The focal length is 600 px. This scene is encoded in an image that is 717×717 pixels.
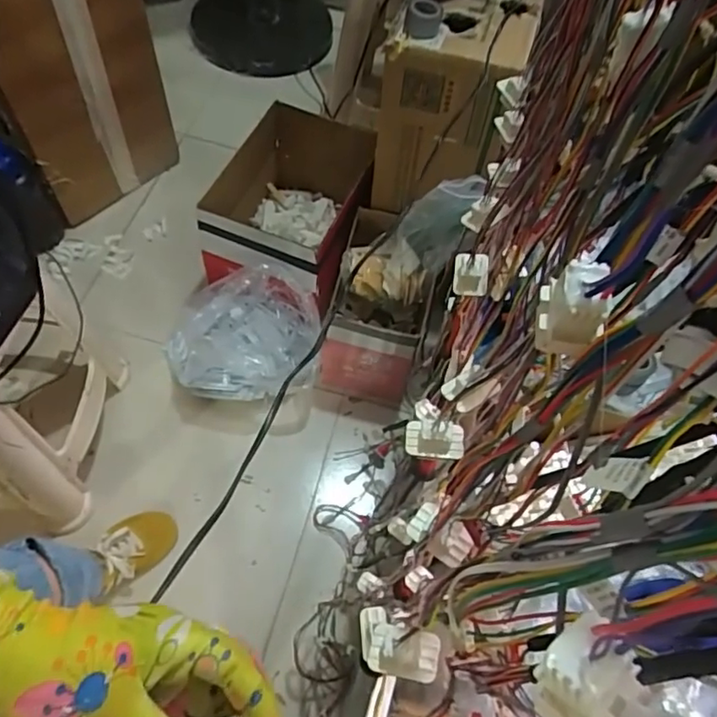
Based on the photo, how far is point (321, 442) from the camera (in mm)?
1191

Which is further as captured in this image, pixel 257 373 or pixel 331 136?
pixel 331 136

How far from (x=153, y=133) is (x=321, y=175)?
43.3cm

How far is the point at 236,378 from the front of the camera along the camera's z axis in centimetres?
117.0

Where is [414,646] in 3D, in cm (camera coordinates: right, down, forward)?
(3.4, 17.6, 36.3)

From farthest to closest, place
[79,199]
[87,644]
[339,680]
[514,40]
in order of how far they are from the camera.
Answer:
1. [79,199]
2. [514,40]
3. [339,680]
4. [87,644]

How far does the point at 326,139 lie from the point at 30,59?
607mm

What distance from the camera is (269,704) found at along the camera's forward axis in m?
0.282

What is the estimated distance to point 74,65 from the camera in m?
1.185

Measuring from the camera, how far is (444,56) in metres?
0.947

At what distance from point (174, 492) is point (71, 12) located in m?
0.896

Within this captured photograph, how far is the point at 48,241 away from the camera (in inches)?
52.17

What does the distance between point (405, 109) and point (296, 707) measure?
3.306 ft

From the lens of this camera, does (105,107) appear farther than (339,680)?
Yes

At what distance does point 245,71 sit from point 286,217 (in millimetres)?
768

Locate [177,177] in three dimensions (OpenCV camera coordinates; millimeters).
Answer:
(-464, -464, 1530)

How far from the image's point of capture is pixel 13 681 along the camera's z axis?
0.254 meters

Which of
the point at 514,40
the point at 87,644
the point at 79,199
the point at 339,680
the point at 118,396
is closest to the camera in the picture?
the point at 87,644

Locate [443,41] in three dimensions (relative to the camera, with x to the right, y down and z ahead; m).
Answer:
(0.140, -0.523, 0.985)

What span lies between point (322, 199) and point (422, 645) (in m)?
1.235

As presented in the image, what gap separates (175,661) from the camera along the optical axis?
28.0 cm

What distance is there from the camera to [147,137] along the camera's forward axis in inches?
58.48

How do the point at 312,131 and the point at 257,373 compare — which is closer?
the point at 257,373
